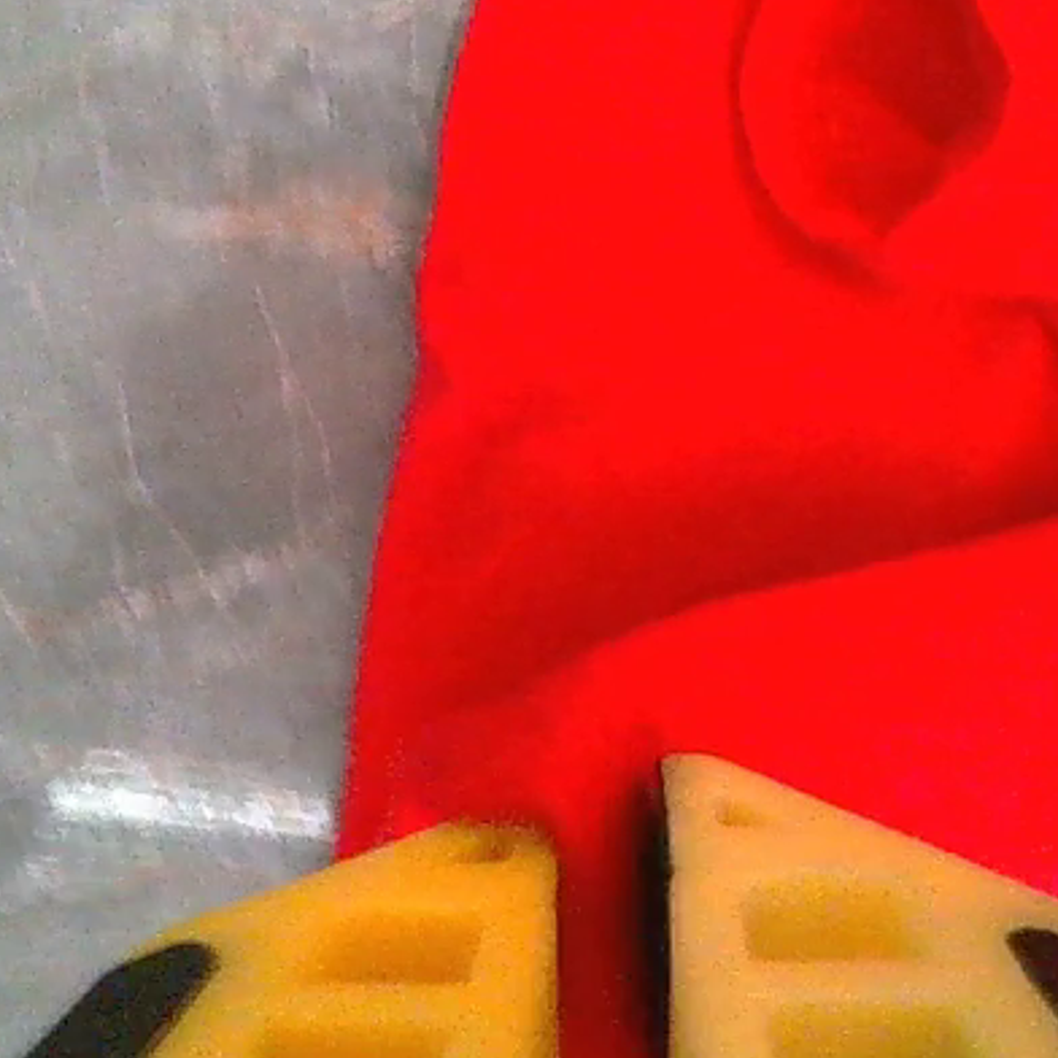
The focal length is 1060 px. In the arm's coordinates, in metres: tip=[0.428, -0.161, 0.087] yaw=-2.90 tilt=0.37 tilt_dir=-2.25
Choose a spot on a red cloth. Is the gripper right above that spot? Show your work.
Red cloth: pixel (943, 408)
Spot straight below the gripper: (493, 592)
Gap right in the picture ≈ 0.067 m
Gap up in the picture ≈ 0.022 m
Picture right, in the arm's axes = (cos(yaw), sin(yaw)) = (cos(-2.90), sin(-2.90)) = (-0.971, -0.239)
Picture up, in the arm's axes = (-sin(yaw), cos(yaw)) = (0.239, -0.971)
Move = gap right * picture right + gap up * picture up = 0.067 * (-0.971, -0.239) + 0.022 * (0.239, -0.971) = (-0.060, -0.037) m
Goal = tip + move = (0.428, -0.161) + (-0.060, -0.037) = (0.368, -0.198) m
Distance to move = sqrt((-0.060)^2 + (-0.037)^2) = 0.070 m
Lined up (within 0.02 m)? 0.070 >= 0.02, so no
